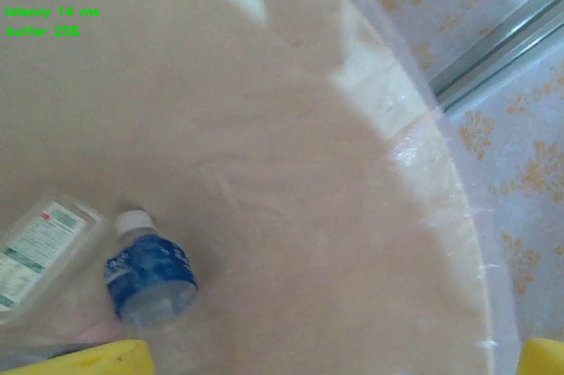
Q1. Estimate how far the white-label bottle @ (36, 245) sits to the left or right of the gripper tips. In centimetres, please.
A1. left 20.7

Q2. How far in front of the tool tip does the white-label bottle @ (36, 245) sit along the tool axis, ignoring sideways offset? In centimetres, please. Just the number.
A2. 16.9

